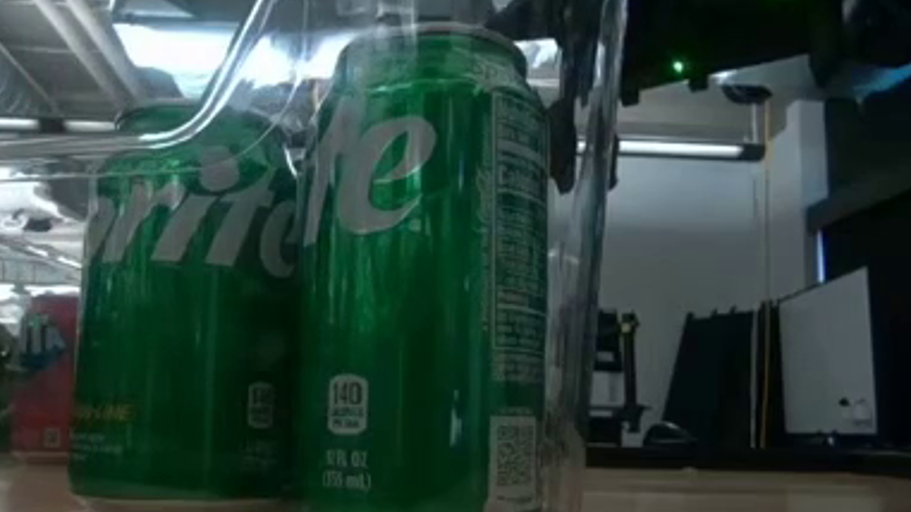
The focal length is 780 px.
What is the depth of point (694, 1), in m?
0.430
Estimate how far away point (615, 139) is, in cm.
46.6
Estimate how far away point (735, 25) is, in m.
0.422
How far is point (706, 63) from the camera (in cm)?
44.3
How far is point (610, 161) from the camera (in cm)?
45.5
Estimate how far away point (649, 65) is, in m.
0.454
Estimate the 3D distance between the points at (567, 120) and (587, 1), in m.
0.062
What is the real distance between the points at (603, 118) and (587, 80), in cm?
4.3
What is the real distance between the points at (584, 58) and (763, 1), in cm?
10.5
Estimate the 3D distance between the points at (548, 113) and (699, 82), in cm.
9.8
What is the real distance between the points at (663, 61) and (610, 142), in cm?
5.3
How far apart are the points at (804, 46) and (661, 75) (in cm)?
7.4
